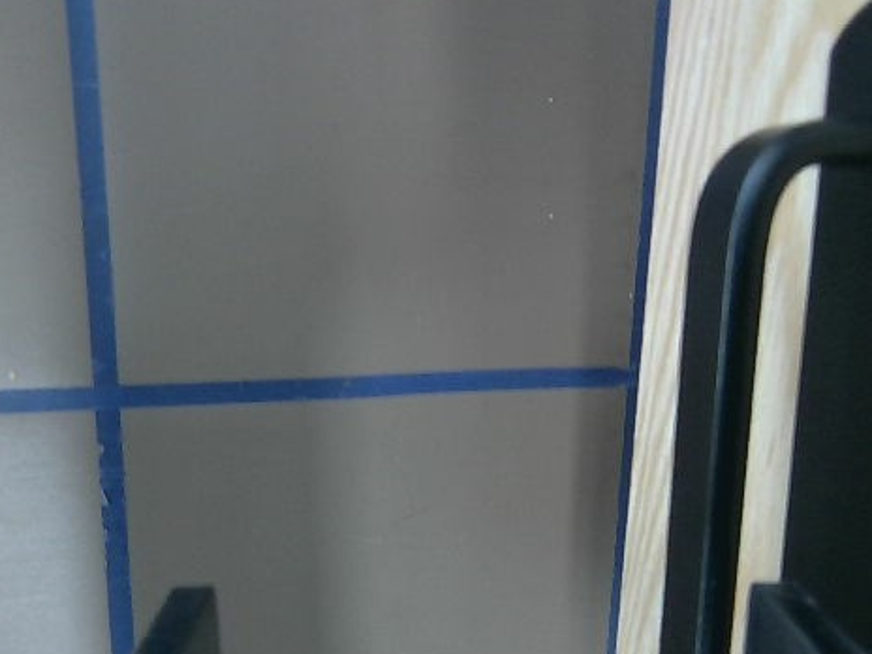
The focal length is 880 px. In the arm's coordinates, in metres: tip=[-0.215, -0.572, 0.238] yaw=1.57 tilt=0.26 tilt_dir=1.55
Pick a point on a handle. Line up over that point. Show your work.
Handle: pixel (718, 510)
Going straight down, the gripper lands at: (318, 375)
Error right in the image ≈ 0.036 m
Error up in the image ≈ 0.021 m (as if seen from straight overhead; perspective puts the point's pixel below the landing spot)
Image right, in the arm's axes = (cos(yaw), sin(yaw)) = (cos(1.57), sin(1.57)) = (0.001, 1.000)
Image up, in the arm's axes = (-sin(yaw), cos(yaw)) = (-1.000, 0.001)
Move = error right · image right + error up · image up = 0.036 · (0.001, 1.000) + 0.021 · (-1.000, 0.001) = (-0.021, 0.036) m
Goal = tip + move = (-0.215, -0.572) + (-0.021, 0.036) = (-0.236, -0.536) m
Distance to move = √((-0.021)² + 0.036²) = 0.042 m
Lined up before the move (within 0.02 m)? 0.042 ≥ 0.02, so no
